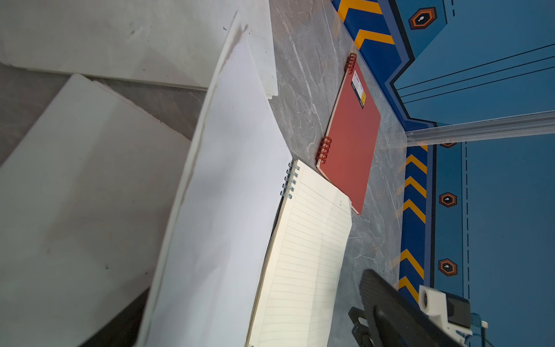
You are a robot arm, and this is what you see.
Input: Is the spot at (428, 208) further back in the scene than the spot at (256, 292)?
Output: Yes.
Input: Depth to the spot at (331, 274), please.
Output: About 334 mm.
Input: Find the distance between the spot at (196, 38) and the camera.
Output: About 177 mm.
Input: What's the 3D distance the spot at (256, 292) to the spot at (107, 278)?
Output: About 149 mm.
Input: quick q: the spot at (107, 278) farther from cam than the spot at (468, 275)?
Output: No.
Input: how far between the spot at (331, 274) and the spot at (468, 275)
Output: About 517 mm.
